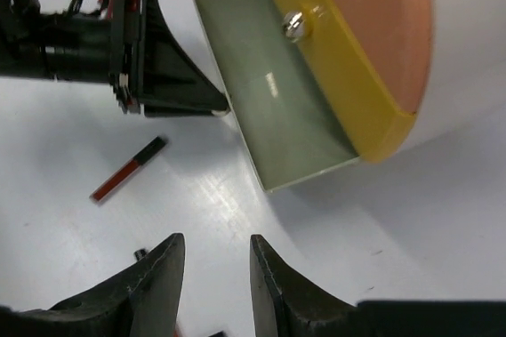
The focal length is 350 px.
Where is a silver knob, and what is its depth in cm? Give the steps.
Location: (293, 24)
Endpoints: (290, 13), (297, 41)
Apparent span = sqrt((297 - 290)^2 + (41 - 13)^2) = 29 px
Physical span ≈ 2.0 cm
Depth = focal length * physical span / apparent span = 350 * 2.0 / 29 = 24.1 cm
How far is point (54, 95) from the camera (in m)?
0.436
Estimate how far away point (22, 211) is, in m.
0.404
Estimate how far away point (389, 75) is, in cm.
18.1
